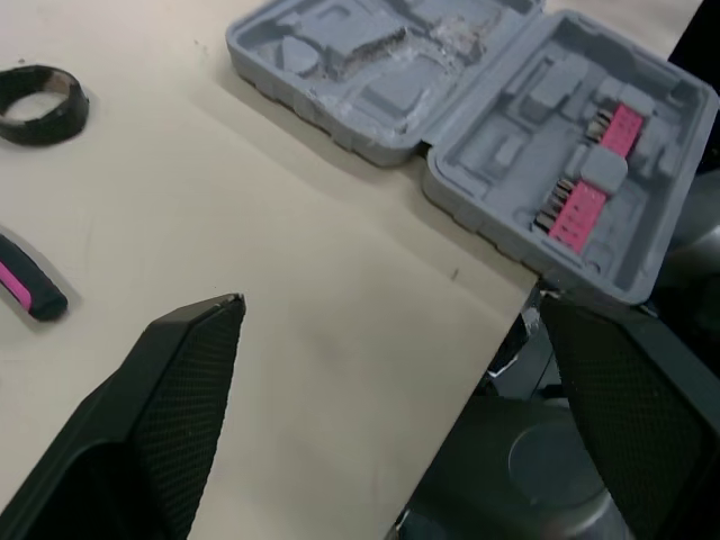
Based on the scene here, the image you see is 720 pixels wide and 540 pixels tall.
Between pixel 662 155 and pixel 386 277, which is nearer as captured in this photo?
pixel 386 277

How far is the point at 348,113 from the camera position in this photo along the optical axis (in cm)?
23.7

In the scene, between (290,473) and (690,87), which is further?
(690,87)

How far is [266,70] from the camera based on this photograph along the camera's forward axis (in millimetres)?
225

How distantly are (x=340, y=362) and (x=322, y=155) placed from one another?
0.356 feet

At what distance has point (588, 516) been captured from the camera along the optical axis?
0.213 m

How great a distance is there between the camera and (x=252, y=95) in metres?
0.242

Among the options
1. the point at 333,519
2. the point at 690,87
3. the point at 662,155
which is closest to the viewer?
the point at 333,519

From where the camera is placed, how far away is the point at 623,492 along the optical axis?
7.1 centimetres

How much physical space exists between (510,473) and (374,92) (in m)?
0.222

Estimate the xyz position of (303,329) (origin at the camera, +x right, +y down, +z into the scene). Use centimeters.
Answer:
(-2.3, 2.6, 18.4)

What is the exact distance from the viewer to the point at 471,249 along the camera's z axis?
0.700 feet

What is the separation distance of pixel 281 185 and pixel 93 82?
122 mm

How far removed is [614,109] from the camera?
0.866 feet

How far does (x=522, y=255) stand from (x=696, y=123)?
16.8cm

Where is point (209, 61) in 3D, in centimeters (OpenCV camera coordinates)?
(-8.5, -11.8, 25.1)

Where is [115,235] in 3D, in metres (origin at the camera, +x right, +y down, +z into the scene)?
(-0.108, -0.014, 0.194)

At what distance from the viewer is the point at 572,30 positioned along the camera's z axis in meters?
0.295

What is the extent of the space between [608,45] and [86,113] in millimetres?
322

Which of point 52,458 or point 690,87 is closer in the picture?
point 52,458

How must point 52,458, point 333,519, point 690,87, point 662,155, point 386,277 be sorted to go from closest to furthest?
1. point 52,458
2. point 333,519
3. point 386,277
4. point 662,155
5. point 690,87

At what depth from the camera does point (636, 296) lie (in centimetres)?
19.0

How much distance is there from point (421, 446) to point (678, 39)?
1.243 ft
